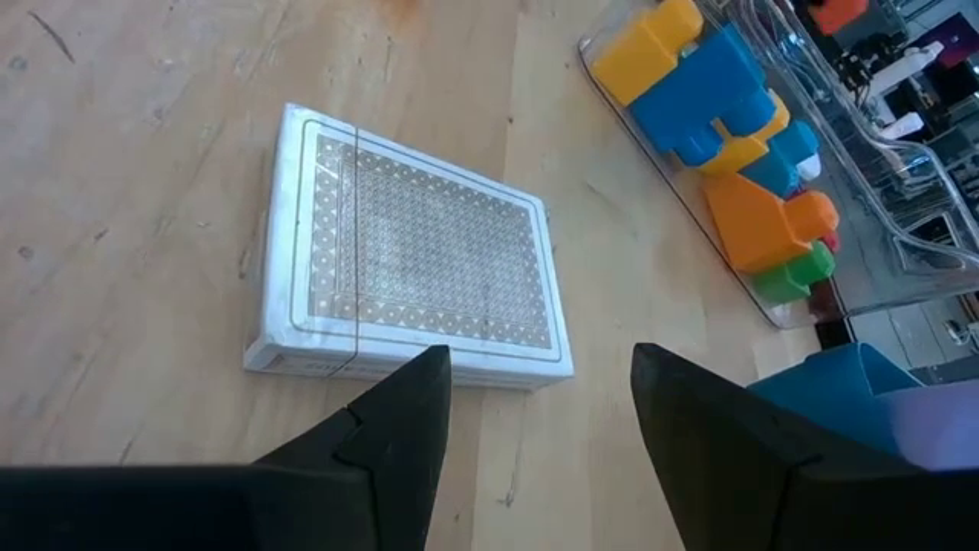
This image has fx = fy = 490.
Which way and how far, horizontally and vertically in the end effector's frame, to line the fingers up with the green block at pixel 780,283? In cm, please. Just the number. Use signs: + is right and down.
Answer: +17.1, +5.6
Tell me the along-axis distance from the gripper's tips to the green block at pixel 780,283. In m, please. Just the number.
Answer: 0.192
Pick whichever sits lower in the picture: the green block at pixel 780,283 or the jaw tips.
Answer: the jaw tips
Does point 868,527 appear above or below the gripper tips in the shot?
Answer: below
